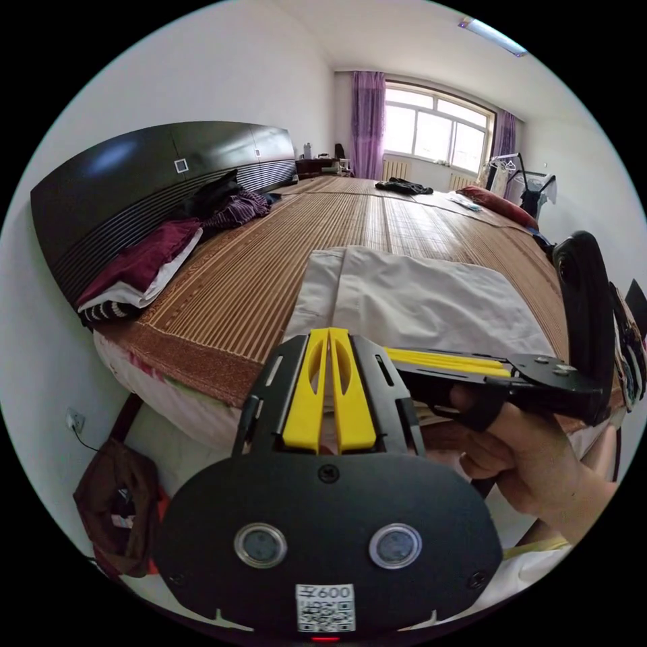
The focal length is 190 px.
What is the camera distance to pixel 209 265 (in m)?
0.454

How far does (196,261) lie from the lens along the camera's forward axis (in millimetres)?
481

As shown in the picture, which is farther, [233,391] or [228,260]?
[228,260]

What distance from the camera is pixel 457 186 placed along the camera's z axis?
2871 millimetres

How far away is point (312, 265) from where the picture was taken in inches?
14.14

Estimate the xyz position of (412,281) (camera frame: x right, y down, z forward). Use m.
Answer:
(0.162, -0.093, 0.338)

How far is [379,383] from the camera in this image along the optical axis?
83mm

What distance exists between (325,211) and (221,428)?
83.1 cm

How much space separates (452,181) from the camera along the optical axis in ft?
9.374

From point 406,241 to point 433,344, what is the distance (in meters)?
0.436

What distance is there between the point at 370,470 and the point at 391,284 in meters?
0.330

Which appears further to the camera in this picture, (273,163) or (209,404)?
(273,163)

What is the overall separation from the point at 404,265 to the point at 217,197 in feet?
2.725

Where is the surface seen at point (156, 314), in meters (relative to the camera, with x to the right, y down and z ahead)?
(-0.392, -0.036, 0.331)

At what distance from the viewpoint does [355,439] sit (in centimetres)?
6.3

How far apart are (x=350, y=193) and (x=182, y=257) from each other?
98.3cm

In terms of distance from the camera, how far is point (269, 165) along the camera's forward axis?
135.6cm

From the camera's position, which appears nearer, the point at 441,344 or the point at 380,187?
the point at 441,344

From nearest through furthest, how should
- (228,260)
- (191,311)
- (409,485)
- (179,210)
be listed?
(409,485), (191,311), (228,260), (179,210)

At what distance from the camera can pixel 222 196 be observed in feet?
2.124

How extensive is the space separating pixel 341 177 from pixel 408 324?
2.163 metres

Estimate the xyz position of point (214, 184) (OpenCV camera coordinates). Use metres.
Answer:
(-0.519, -0.671, 0.635)

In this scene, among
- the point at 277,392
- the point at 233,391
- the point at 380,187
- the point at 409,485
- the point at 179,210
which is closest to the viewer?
the point at 409,485
